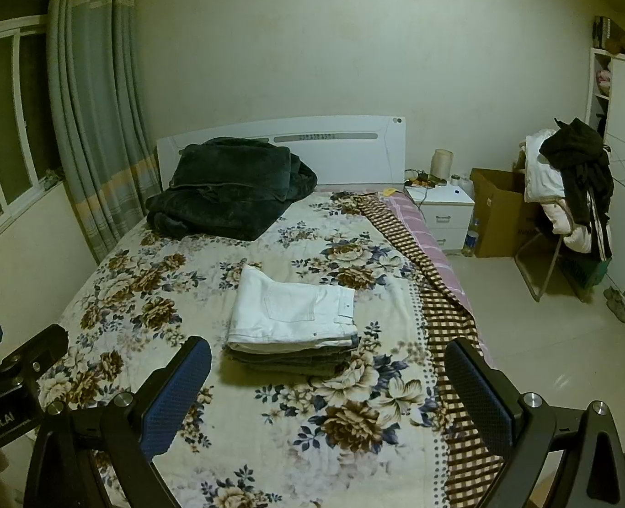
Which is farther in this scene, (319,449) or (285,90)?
(285,90)

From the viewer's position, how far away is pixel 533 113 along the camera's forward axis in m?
1.55

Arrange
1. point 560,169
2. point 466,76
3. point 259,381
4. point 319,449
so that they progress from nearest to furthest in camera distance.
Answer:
point 319,449
point 259,381
point 560,169
point 466,76

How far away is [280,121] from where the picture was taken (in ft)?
5.71

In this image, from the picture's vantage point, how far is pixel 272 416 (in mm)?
637

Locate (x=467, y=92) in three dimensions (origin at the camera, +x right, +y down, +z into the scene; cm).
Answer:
(110.2, -117.5, 157.2)

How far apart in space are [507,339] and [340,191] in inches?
56.44

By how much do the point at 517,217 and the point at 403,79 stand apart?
4.188ft

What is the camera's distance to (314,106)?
172.8cm

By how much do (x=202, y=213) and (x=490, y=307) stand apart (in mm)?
1877

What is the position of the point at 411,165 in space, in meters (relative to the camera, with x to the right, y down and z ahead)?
(0.726, -0.656, 1.938)

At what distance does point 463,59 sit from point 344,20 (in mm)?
871

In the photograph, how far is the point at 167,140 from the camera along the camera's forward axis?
1790 mm

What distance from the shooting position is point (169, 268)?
1161 mm

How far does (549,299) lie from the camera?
159.4cm

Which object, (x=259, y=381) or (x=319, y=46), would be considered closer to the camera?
(x=259, y=381)

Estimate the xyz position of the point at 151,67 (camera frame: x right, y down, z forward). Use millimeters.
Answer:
(-1209, -1375, 1507)

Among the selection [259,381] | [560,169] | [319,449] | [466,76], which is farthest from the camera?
[466,76]

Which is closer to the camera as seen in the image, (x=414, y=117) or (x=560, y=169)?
(x=560, y=169)

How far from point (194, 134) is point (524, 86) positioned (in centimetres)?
254.4

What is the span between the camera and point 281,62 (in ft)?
5.10

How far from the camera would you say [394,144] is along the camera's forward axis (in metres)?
1.78

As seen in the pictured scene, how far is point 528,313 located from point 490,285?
0.37 meters
